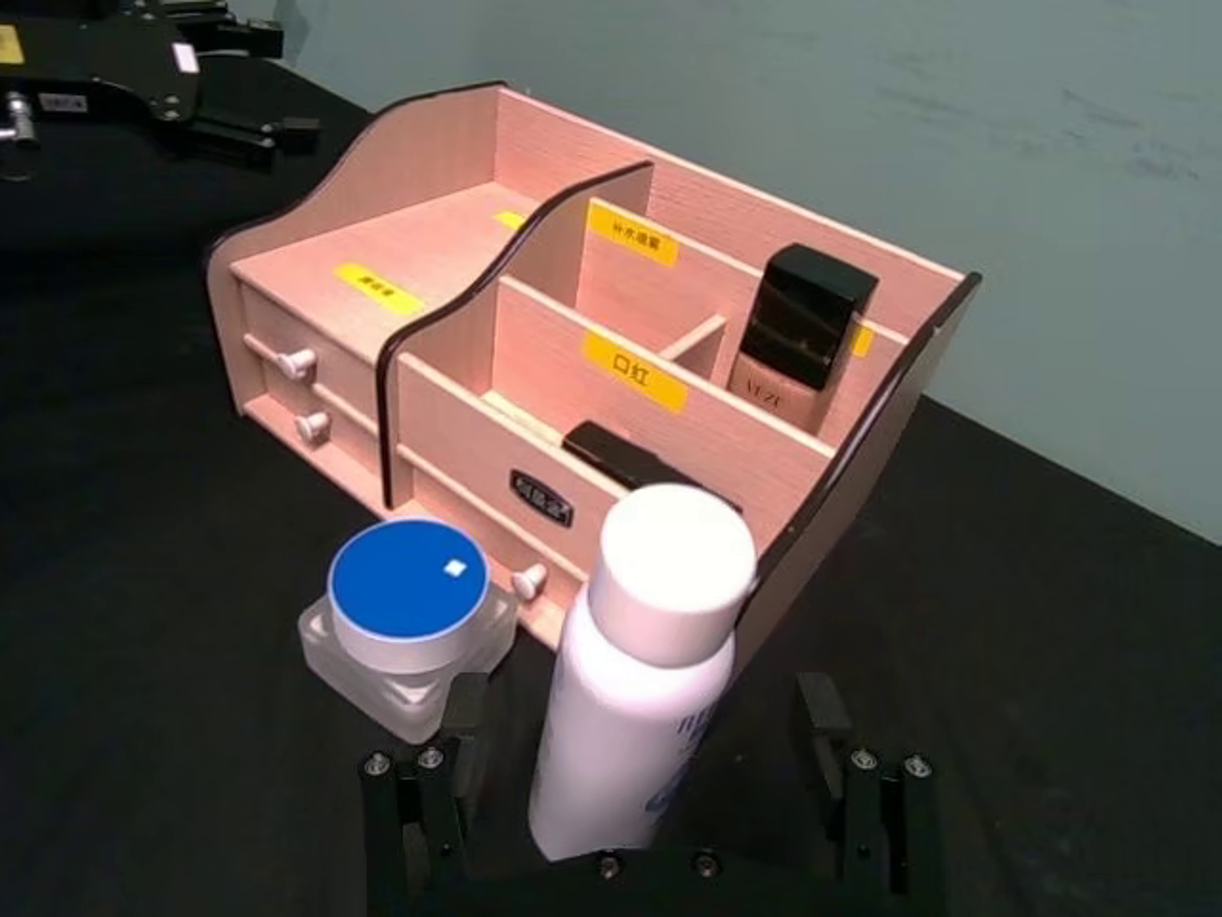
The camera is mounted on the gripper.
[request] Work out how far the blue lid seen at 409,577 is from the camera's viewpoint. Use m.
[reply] Looks like 0.258 meters.
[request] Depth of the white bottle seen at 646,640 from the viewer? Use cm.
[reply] Maybe 16.2 centimeters.
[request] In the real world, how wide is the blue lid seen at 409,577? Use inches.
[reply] Looks like 2.1 inches.
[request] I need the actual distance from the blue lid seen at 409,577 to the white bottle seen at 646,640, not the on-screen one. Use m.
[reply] ~0.122 meters
